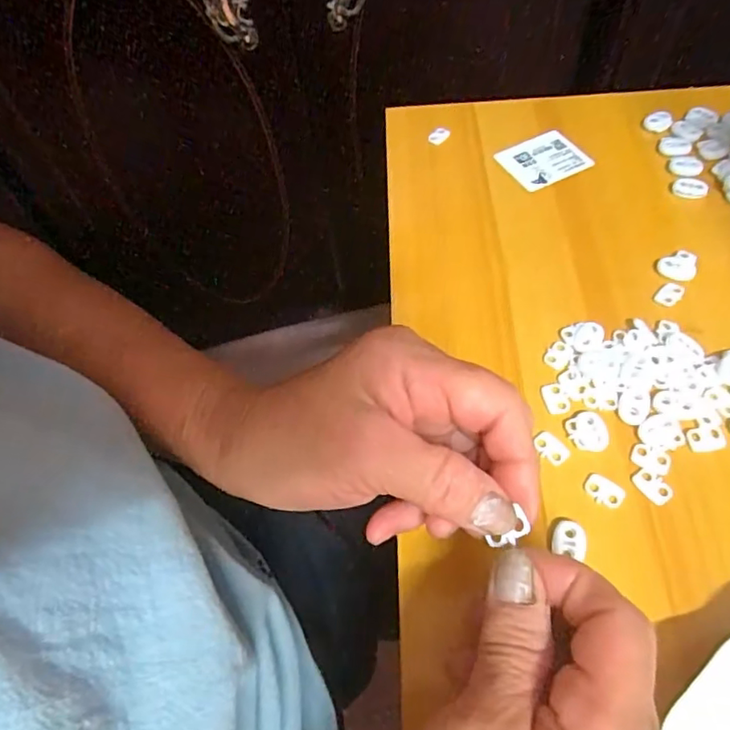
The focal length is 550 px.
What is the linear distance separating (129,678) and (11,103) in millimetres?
550

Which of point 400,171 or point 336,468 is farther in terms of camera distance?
point 400,171

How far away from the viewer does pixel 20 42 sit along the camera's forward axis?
1.584 ft

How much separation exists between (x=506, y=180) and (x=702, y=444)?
0.769 ft

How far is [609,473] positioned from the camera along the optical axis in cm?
28.7

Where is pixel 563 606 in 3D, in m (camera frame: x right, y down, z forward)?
(0.069, 0.083, 0.190)

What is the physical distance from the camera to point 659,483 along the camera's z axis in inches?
11.07

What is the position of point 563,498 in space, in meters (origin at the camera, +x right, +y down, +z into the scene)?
(0.102, 0.068, 0.283)

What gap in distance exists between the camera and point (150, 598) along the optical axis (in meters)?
0.19

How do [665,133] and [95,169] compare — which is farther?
[95,169]

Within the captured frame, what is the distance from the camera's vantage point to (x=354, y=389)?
19.1 centimetres

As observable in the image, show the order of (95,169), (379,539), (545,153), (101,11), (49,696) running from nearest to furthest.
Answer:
(49,696)
(379,539)
(545,153)
(101,11)
(95,169)

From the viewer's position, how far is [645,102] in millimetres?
448

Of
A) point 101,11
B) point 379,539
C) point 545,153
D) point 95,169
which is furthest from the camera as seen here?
point 95,169

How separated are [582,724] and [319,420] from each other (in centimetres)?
11.7

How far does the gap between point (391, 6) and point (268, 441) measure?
1.725ft

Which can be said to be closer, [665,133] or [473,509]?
[473,509]

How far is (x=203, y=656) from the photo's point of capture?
0.606 feet

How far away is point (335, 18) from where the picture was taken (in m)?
0.57

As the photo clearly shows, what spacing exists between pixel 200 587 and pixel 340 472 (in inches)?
2.61

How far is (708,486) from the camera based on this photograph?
0.28 meters

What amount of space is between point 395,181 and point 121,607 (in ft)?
1.26

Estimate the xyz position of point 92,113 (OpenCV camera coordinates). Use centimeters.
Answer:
(-27.2, -25.1, 55.0)
